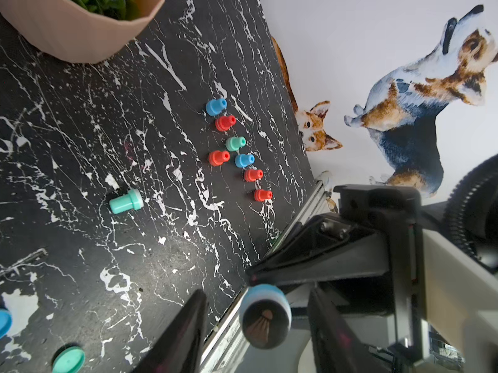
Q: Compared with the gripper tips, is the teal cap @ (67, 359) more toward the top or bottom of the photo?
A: bottom
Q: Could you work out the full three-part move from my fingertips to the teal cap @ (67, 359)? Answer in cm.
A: 21.0 centimeters left / 17.7 centimeters down / 5.9 centimeters forward
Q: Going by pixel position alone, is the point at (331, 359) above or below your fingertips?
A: below
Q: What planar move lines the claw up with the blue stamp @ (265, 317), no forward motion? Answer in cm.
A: 0.3 centimeters right / 2.0 centimeters down
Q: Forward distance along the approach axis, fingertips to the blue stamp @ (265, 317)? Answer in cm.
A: 0.5 centimeters
